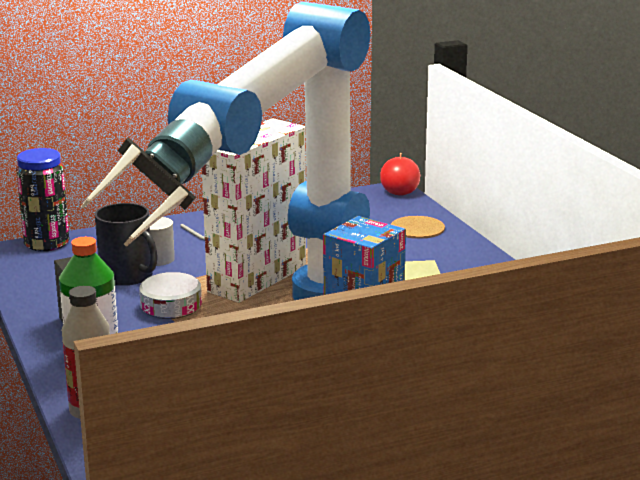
Query: Who's closer to the camera, the can at (x=170, y=295) or the coaster at (x=420, y=226)?
Result: the can
Query: What depth does the camera see the mug at (x=113, y=237) at? Roughly is fine. Spell it out.
Result: one hundred eighty-one centimetres
Query: Estimate the camera's range to the surface at (x=71, y=354). Roughly is fine. Spell it out.
Result: one hundred forty-seven centimetres
Query: Tell me how far it is between the jar at (x=42, y=199) and the coaster at (x=420, y=226). Roughly is fine. Spell it out.
Result: fifty-nine centimetres
Query: Find the distance between the jar at (x=42, y=199) and the camera. Roughly is fine. Spell it out.
Result: one hundred ninety-two centimetres
Query: When you look at this photo, can you tell me which of the two, the surface at (x=14, y=255) or the surface at (x=53, y=423), is positioned farther away from the camera that took it?
Result: the surface at (x=14, y=255)
Query: When you look at this photo, can you tell me which of the two, the surface at (x=50, y=337) or the surface at (x=194, y=224), is positioned farther away from the camera that took it?
Result: the surface at (x=194, y=224)
